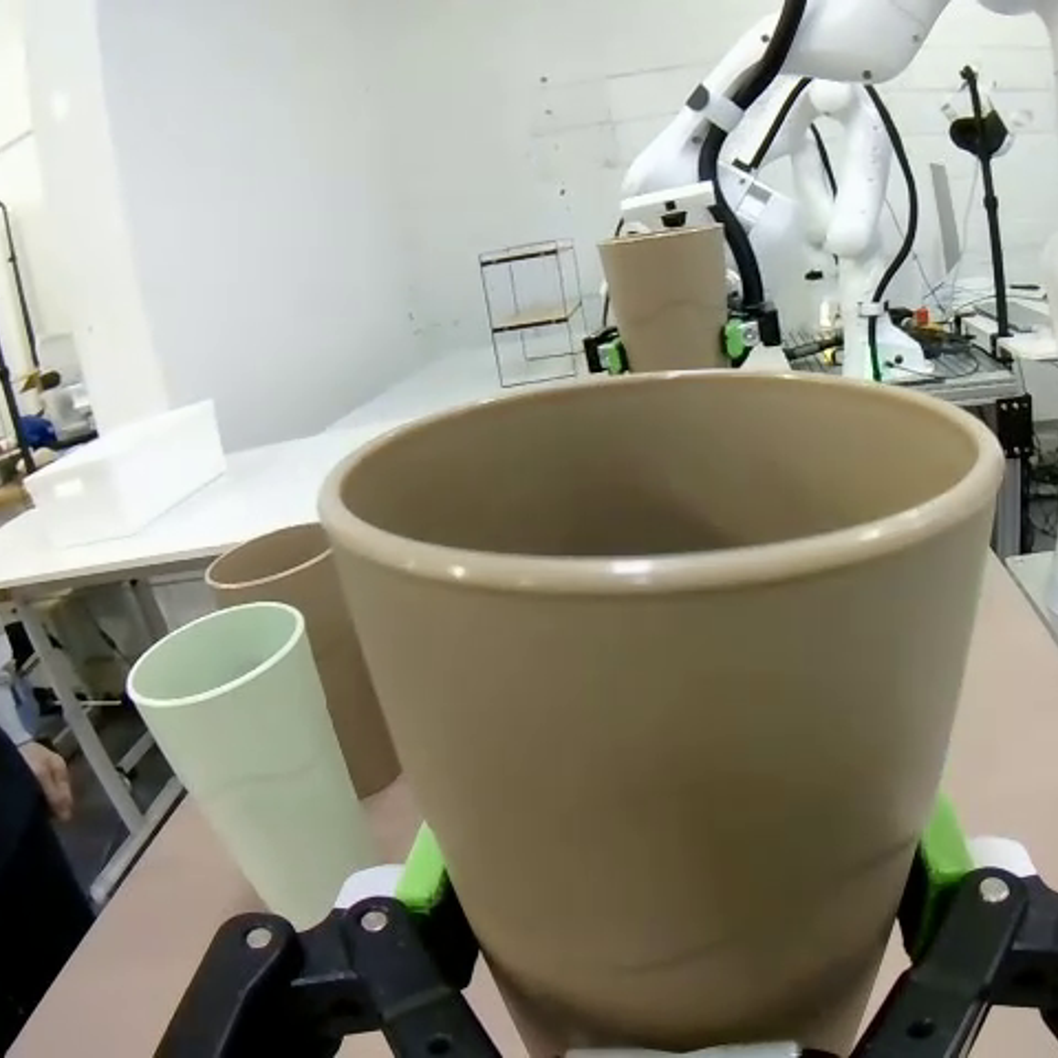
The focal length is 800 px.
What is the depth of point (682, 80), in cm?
308.7
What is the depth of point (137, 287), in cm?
159.3
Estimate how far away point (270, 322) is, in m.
2.202
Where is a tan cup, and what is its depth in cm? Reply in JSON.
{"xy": [664, 607], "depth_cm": 6.1}
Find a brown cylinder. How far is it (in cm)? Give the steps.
Position in the image: (664, 276)
Endpoints: (613, 305), (725, 295)
Size in pixels = √((725 − 613)² + (305 − 295)²) = 112 px
Actual size ≈ 7.4 cm
Distance = focal length × actual size ÷ size in pixels = 800 × 7.4 ÷ 112 = 52.9 cm
